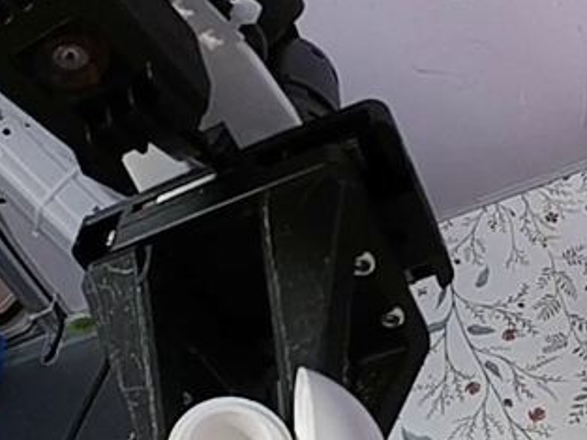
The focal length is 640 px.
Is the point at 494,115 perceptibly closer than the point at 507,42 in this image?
No

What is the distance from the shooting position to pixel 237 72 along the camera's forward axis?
0.525 ft

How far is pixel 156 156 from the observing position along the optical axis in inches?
7.05

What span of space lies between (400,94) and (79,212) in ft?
1.12

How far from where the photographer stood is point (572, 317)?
466mm

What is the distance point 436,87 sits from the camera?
2.049 ft

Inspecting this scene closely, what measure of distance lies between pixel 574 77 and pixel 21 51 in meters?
0.63

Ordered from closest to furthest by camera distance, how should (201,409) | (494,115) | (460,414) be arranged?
(201,409) → (460,414) → (494,115)

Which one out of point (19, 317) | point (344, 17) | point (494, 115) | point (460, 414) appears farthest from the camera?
point (19, 317)

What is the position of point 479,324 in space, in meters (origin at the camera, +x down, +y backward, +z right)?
(0.086, -0.502, 0.151)

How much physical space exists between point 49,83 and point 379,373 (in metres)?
0.11

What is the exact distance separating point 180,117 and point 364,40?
0.49 metres

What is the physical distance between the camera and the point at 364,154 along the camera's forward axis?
165 mm

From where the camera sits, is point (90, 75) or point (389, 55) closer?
point (90, 75)

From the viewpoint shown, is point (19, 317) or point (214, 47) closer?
point (214, 47)

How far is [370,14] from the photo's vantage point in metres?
0.58

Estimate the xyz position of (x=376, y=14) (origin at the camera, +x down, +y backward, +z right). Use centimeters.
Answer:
(-19.5, -58.1, 7.5)

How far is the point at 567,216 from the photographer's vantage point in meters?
0.56

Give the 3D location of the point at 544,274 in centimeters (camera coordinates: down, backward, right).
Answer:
(4.6, -51.5, 21.3)

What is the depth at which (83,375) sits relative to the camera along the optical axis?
2.146ft

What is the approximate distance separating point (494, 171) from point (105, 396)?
1.564 feet

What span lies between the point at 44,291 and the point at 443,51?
0.53 metres

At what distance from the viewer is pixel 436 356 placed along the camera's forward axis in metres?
0.49
